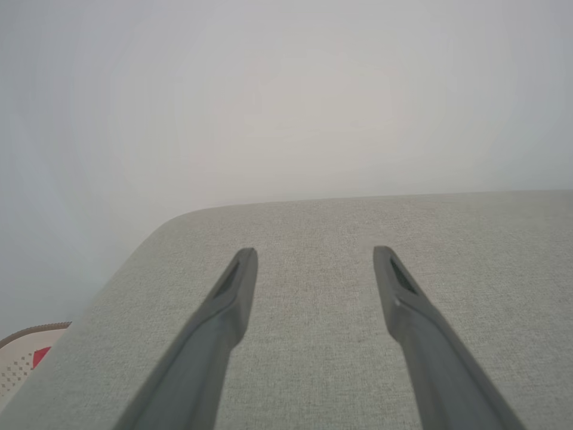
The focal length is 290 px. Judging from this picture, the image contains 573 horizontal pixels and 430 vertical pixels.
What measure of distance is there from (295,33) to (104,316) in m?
0.520

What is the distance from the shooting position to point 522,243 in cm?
29.5

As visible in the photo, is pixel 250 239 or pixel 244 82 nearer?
pixel 250 239

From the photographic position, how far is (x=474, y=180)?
64.2 centimetres

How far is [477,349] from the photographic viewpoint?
214 mm

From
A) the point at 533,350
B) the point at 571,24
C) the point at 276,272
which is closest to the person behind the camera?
the point at 533,350

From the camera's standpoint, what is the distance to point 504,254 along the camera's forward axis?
11.35 inches

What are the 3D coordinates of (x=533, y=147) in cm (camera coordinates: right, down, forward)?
(56.1, -15.3, 59.3)

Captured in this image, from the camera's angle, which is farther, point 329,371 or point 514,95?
point 514,95

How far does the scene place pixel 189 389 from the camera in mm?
64

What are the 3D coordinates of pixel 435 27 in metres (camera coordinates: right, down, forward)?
(0.272, -0.346, 0.493)

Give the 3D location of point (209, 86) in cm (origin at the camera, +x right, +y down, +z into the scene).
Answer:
(-14.9, -24.9, 57.4)

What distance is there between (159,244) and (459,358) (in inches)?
18.01

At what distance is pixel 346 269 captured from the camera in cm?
31.7

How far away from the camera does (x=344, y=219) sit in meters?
0.415

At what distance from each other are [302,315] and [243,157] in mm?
446

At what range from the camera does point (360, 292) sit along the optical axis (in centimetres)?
28.5

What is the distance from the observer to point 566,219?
31.3 centimetres

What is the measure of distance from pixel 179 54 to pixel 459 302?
23.44 inches

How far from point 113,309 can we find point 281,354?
20.3cm

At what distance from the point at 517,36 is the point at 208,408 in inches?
28.71

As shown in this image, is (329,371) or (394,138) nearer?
(329,371)

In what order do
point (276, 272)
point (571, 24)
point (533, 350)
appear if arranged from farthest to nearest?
point (571, 24) → point (276, 272) → point (533, 350)
